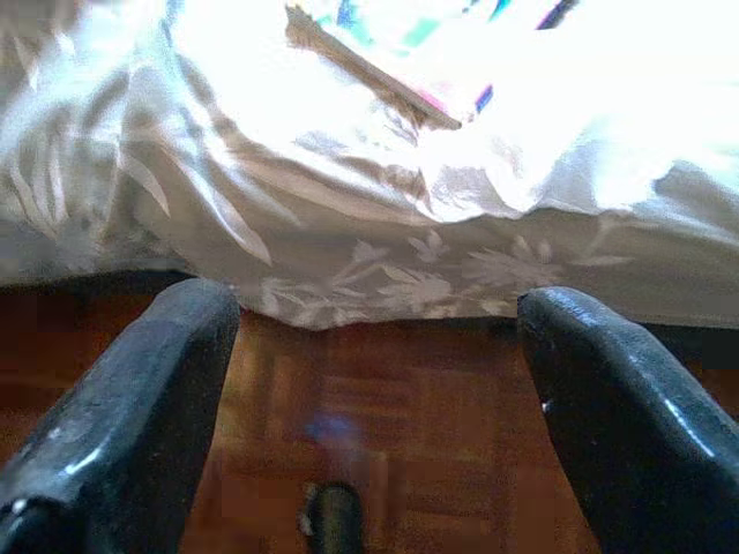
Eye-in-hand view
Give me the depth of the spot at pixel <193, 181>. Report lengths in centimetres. 34 centimetres.
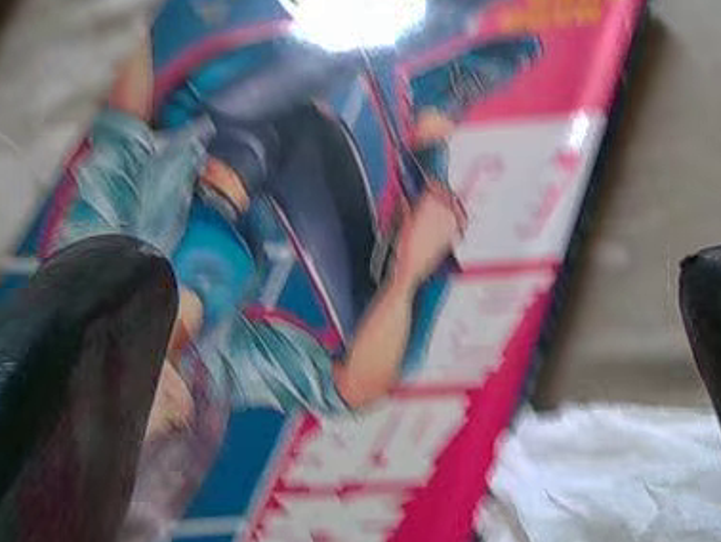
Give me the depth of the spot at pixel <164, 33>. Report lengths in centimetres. 25 centimetres.
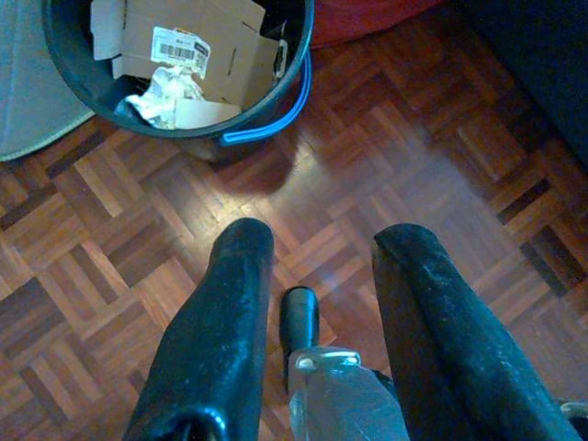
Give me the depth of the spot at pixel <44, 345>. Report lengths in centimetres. 65 centimetres.
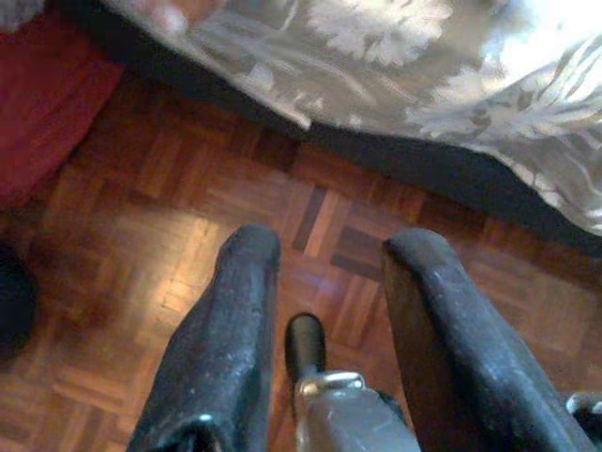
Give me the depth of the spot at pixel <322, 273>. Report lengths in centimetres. 69 centimetres.
